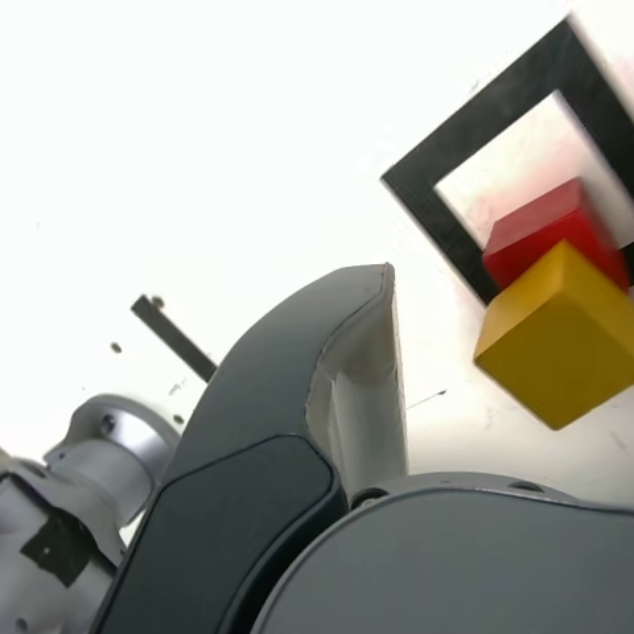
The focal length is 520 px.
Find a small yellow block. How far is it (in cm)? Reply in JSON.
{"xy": [562, 344], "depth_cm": 15.7}
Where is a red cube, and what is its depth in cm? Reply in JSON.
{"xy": [562, 214], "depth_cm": 18.4}
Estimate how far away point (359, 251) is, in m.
0.257
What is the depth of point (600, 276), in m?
0.180
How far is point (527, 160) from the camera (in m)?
0.213
